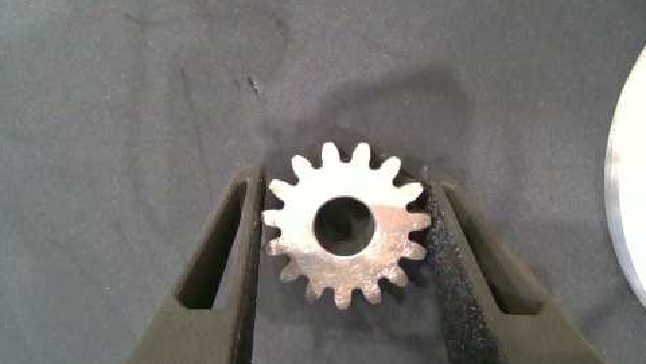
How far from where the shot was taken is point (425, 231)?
125 mm

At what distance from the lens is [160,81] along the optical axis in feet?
0.417

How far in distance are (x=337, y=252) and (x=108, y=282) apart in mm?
74

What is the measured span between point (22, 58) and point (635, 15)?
17.6cm

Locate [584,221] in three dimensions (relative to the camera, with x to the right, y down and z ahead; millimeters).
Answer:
(76, 12, 130)

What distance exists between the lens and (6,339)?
0.137 metres

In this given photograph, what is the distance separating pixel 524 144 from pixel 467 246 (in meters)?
0.050

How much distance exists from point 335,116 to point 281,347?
0.240 feet

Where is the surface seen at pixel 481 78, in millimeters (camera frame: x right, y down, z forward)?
(45, -29, 126)

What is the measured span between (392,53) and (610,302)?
9.9 cm

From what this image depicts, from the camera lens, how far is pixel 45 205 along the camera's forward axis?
13.2 centimetres

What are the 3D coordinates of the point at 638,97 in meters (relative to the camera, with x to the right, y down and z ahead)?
(0.084, -0.022, 0.120)

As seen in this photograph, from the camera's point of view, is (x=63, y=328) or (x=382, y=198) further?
(x=63, y=328)

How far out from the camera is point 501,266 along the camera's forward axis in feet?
0.292

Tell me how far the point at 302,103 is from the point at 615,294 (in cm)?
10.9

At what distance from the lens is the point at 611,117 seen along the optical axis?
12.7cm

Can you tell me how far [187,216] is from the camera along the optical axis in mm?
131

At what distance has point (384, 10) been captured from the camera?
0.124 m

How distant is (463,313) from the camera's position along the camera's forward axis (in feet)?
0.290
